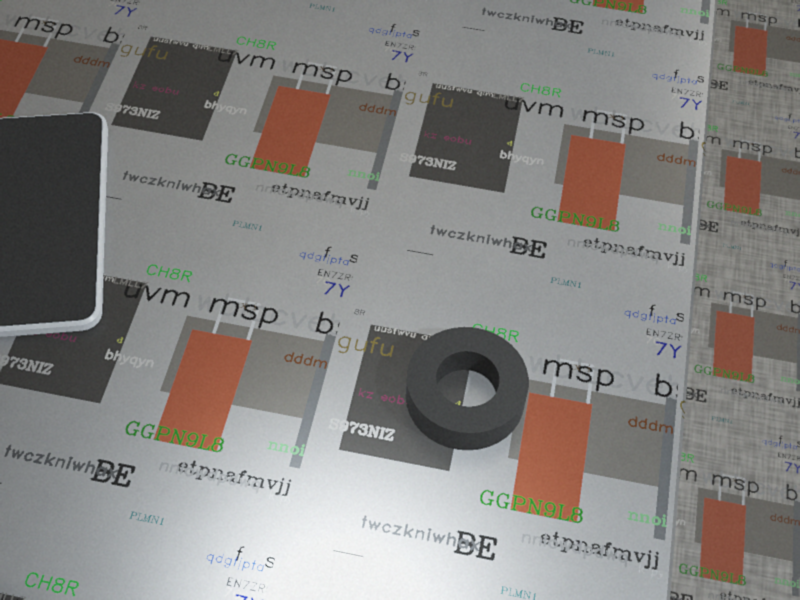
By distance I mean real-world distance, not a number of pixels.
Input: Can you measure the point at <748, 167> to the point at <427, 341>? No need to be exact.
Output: approx. 1266 millimeters
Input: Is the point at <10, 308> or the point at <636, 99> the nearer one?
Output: the point at <10, 308>
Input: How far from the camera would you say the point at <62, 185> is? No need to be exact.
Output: approx. 682 millimeters
